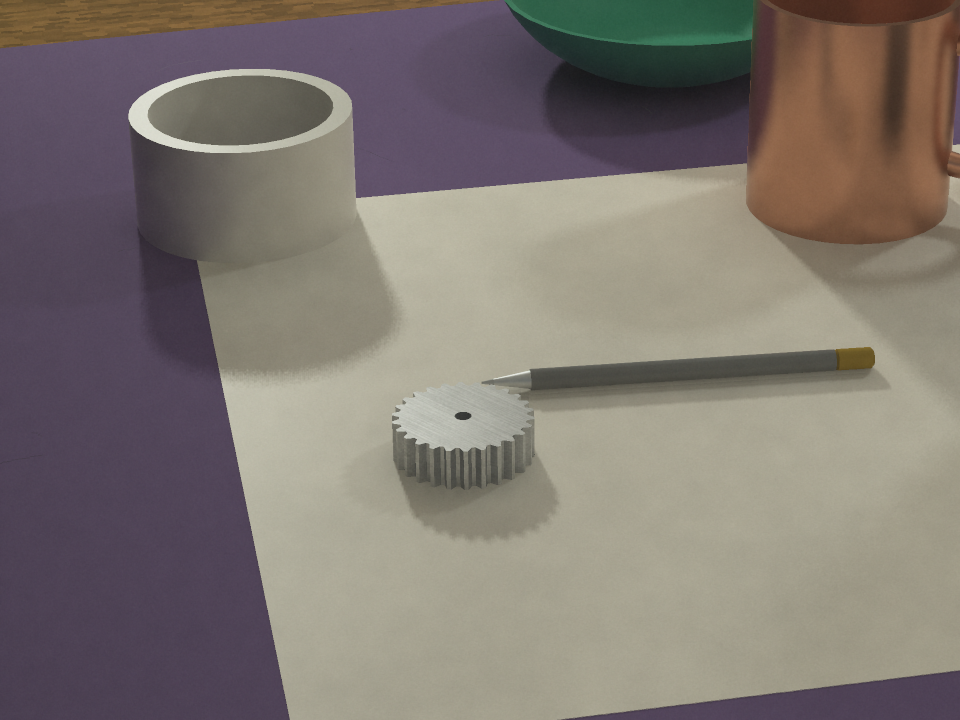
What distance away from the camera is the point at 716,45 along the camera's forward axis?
3.664 ft

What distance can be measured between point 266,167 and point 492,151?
0.147 m

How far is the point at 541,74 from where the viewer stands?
3.895 feet

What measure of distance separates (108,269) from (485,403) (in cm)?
20.9

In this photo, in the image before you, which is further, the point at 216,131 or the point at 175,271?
the point at 216,131

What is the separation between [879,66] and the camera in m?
0.979

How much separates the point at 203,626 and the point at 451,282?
0.252m

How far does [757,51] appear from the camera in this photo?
39.77 inches

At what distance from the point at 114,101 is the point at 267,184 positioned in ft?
0.650

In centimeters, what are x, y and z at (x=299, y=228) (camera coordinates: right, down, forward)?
(-7.3, -5.3, 100.8)

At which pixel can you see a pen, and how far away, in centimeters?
[689, 369], 90.9 centimeters

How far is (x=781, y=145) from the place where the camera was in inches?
39.76

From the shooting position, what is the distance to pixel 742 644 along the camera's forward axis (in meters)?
0.763

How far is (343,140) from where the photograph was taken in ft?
3.327

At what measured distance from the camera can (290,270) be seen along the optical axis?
1001 mm

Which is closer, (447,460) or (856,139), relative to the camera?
(447,460)

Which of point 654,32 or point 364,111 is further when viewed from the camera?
point 654,32

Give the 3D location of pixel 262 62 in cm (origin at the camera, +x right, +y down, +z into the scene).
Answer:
(-10.5, -14.3, 120.6)
